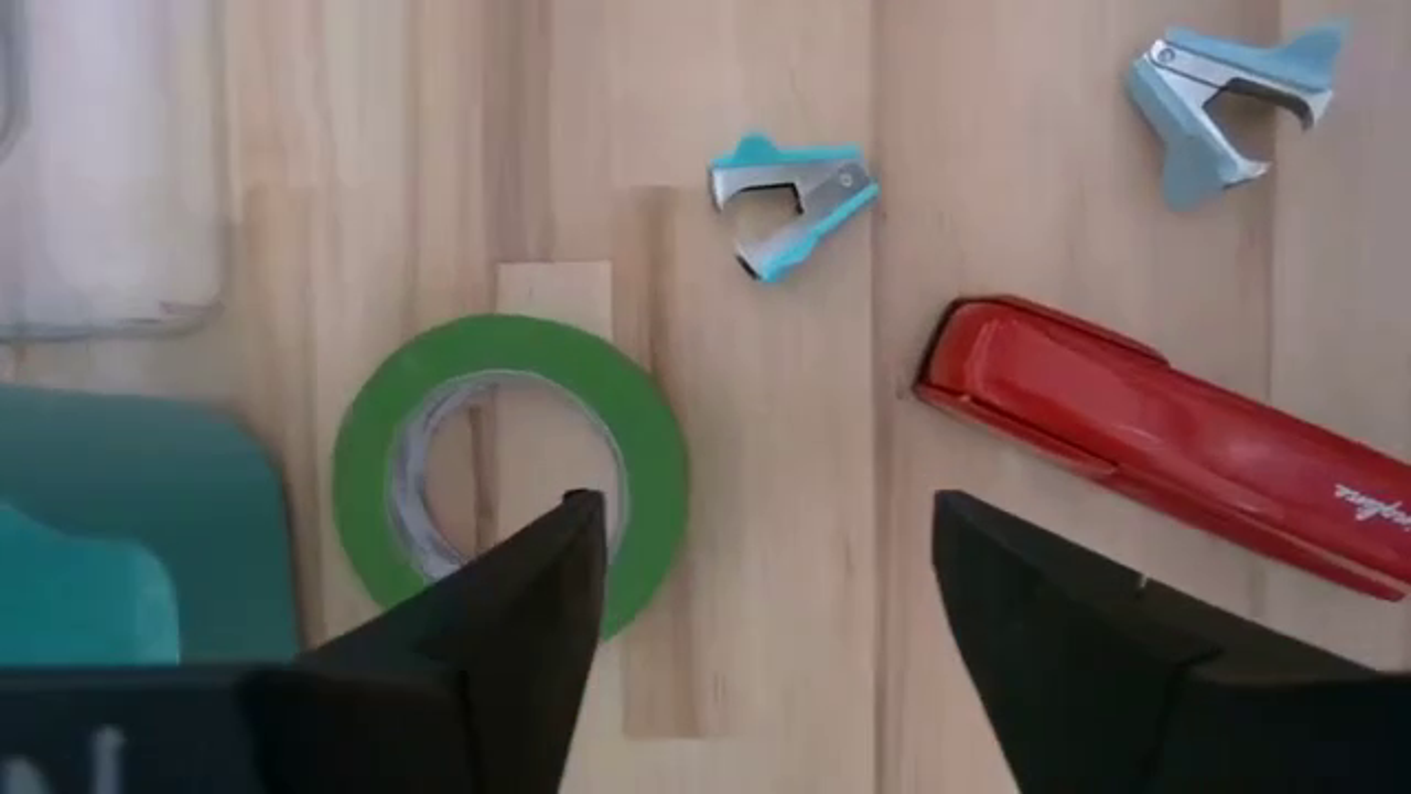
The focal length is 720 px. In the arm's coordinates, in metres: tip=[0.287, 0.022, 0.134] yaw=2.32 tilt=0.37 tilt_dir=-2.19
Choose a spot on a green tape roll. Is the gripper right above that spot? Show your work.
Green tape roll: at (492, 349)
Going straight down, the gripper lands at: (773, 461)
Offset right in the picture: about -0.092 m
Offset up in the picture: about 0.039 m
Picture right, in the arm's axes = (cos(yaw), sin(yaw)) = (cos(2.32), sin(2.32)) = (-0.681, 0.732)
Picture up, in the arm's axes = (-sin(yaw), cos(yaw)) = (-0.732, -0.681)
Move = offset right * picture right + offset up * picture up = -0.092 * (-0.681, 0.732) + 0.039 * (-0.732, -0.681) = (0.034, -0.094) m
Target = tip + move = (0.287, 0.022) + (0.034, -0.094) = (0.321, -0.072) m
Distance to move = sqrt(0.034^2 + (-0.094)^2) = 0.100 m
Lined up (within 0.02 m)? 0.100 >= 0.02, so no
